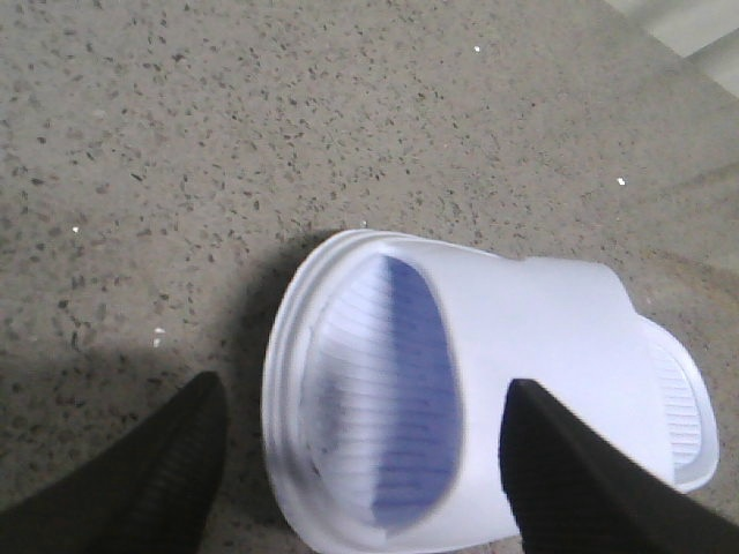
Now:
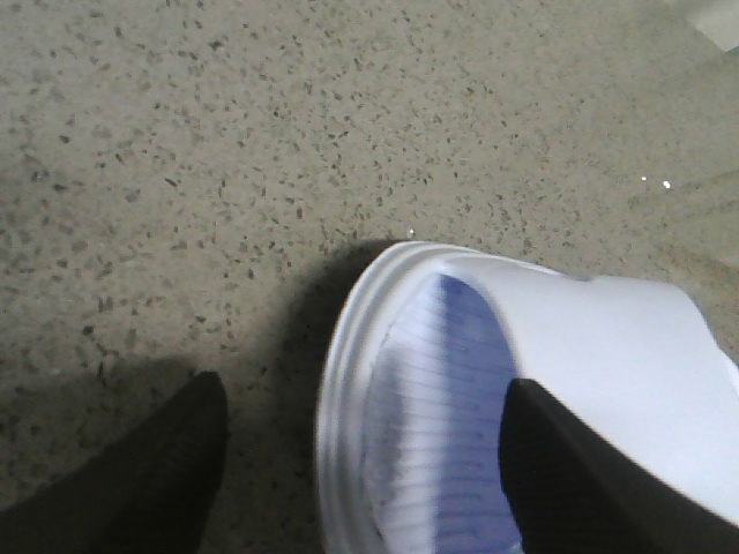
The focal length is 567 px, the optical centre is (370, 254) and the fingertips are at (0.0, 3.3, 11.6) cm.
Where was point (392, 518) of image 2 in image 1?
[334, 465]
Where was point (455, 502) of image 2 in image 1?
[400, 458]
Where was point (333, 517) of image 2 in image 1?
[276, 458]
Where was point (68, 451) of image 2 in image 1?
[46, 407]
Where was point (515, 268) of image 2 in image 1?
[451, 249]
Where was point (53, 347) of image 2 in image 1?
[32, 318]
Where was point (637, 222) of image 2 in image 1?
[590, 215]
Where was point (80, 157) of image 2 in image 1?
[55, 155]
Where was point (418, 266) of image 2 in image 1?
[360, 247]
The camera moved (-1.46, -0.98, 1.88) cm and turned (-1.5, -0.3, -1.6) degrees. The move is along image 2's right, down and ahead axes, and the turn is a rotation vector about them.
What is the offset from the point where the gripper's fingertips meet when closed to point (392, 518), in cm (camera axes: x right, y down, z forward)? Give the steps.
Same point in image 1: (334, 465)
Lens distortion: small
Corrected for the turn = (334, 465) rotated by (1.5, 0.3, 1.6) degrees = (332, 447)
Disparity in y = 447 - 518 = -71 px
Pixels from centre = 447 - 254 = 193 px
Depth = (focal length × move down - pixels from centre × move ahead) / disparity = (567 × (-0.98) - 193 × 1.88) / (-71) = (-555.66 - 362.84) / (-71) = -918.5 / (-71) = 12.9 cm
Right of the camera = (x - centre x) × depth / focal length = (392 - 370) × 12.9 / 567 = 0.5 cm
Down from the camera = (y - centre y) × depth / focal length = (518 - 254) × 12.9 / 567 = 6.0 cm
Offset = (right, down, depth) - fingertips = (0.5, 6.0, 12.9) - (0.0, 3.3, 11.6) = (0.5, 2.7, 1.3) cm
Would closing now pinch that exact spot? no
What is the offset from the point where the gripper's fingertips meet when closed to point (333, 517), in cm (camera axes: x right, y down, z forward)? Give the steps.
Same point in image 1: (276, 458)
Lens distortion: small
Corrected for the turn = (276, 458) rotated by (1.5, 0.3, 1.6) degrees = (274, 439)
Disparity in y = 439 - 517 = -78 px
Pixels from centre = 439 - 254 = 185 px
Depth = (focal length × move down - pixels from centre × move ahead) / disparity = (567 × (-0.98) - 185 × 1.88) / (-78) = (-555.66 - 347.8) / (-78) = -903.46 / (-78) = 11.6 cm
Right of the camera = (x - centre x) × depth / focal length = (333 - 370) × 11.6 / 567 = -0.8 cm
Down from the camera = (y - centre y) × depth / focal length = (517 - 254) × 11.6 / 567 = 5.4 cm
Offset = (right, down, depth) - fingertips = (-0.8, 5.4, 11.6) - (0.0, 3.3, 11.6) = (-0.8, 2.1, 0.0) cm
Would closing now pinch that exact spot? no
